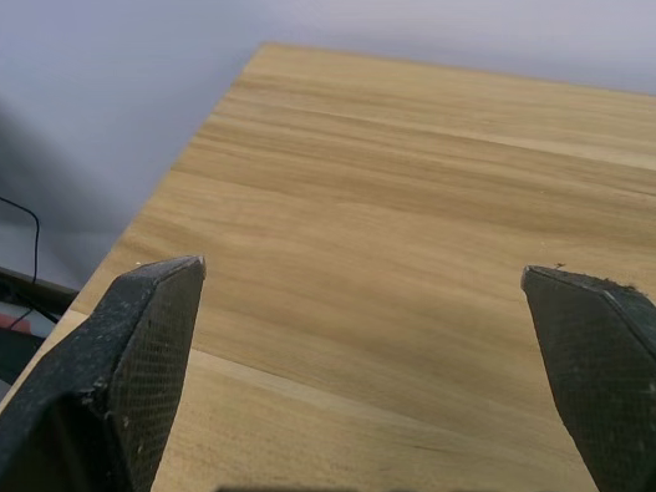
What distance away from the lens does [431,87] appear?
26.6cm

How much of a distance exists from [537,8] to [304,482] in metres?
0.24

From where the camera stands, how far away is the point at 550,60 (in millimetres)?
266

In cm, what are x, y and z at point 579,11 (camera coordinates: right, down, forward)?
(12.5, -11.6, 24.3)

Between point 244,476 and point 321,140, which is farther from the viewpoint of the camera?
point 321,140

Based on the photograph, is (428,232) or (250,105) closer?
(428,232)

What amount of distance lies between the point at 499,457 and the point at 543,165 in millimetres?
130

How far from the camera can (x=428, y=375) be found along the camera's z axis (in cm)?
16.4

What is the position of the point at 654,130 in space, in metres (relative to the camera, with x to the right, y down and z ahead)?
(0.147, -0.052, 0.221)

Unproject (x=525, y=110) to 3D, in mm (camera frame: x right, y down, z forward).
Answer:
(97, -67, 242)

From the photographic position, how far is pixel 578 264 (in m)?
0.18

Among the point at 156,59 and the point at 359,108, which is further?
the point at 156,59

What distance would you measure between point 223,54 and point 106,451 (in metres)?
0.32

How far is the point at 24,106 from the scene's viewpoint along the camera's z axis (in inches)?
18.79

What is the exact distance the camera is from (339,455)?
0.496 feet

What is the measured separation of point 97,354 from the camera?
0.216ft

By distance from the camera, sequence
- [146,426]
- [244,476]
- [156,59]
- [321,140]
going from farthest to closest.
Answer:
[156,59]
[321,140]
[244,476]
[146,426]

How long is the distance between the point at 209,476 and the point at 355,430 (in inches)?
1.86

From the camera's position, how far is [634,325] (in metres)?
0.07

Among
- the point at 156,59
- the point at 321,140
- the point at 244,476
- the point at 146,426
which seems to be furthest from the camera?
the point at 156,59

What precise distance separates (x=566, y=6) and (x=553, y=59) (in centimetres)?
2.8

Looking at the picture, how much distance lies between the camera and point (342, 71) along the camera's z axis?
0.29m

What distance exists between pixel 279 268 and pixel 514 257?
9.2cm
